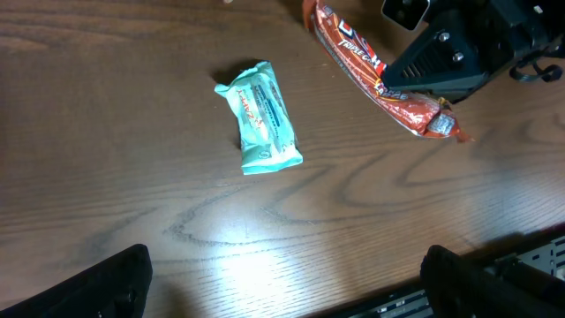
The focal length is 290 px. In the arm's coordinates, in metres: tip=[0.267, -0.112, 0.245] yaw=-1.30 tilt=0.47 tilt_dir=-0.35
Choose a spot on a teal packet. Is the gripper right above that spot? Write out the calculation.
Teal packet: at (252, 94)
Spot straight below the gripper: (222, 170)
Gap right in the image ≈ 0.027 m
Gap up in the image ≈ 0.086 m
Image right, in the arm's axes = (cos(yaw), sin(yaw)) = (cos(-1.30), sin(-1.30)) = (0.267, -0.964)
Image up, in the arm's axes = (-sin(yaw), cos(yaw)) = (0.964, 0.267)
Move = gap right × image right + gap up × image up = 0.027 × (0.267, -0.964) + 0.086 × (0.964, 0.267) = (0.090, -0.003) m
Target = tip + move = (0.267, -0.112) + (0.090, -0.003) = (0.357, -0.115) m
Length of the move = √(0.090² + (-0.003)²) = 0.090 m
Lined up (within 0.02 m)? 0.090 ≥ 0.02, so no
